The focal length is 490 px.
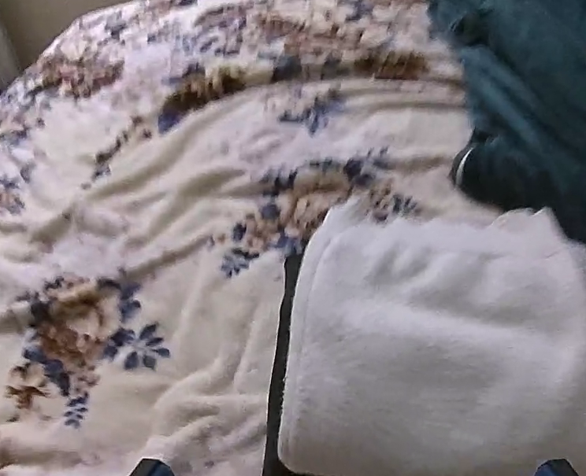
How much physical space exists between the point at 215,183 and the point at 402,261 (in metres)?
0.288

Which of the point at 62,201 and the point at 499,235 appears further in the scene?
the point at 62,201

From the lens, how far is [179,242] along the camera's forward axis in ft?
1.719

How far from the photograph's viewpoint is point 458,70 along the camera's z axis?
27.06 inches

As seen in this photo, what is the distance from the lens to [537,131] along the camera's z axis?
512 millimetres

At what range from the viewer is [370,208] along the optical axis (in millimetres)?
525

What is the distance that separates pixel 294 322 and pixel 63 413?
0.254 metres

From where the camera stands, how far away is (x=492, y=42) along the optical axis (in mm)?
652

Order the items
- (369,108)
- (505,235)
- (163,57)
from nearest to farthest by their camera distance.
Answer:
(505,235)
(369,108)
(163,57)

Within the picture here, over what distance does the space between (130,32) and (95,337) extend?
0.840m

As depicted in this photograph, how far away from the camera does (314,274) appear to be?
362 millimetres

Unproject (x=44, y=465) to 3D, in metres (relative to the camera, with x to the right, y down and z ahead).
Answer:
(-0.234, 0.192, 0.361)

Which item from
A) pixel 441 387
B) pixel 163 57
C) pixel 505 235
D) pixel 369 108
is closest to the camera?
pixel 441 387

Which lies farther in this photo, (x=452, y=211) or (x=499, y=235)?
(x=452, y=211)

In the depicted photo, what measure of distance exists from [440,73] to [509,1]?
0.616 ft

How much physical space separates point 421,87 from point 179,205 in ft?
1.250

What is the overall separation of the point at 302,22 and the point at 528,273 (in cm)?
71.6

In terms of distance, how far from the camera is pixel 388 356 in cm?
31.1

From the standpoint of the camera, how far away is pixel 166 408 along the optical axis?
1.290 ft

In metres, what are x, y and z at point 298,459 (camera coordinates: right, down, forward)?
(0.002, 0.142, 0.289)

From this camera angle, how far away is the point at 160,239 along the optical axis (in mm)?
533

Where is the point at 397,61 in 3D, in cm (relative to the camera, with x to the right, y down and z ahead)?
(15.6, -28.5, 71.9)

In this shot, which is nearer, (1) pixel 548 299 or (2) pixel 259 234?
(1) pixel 548 299
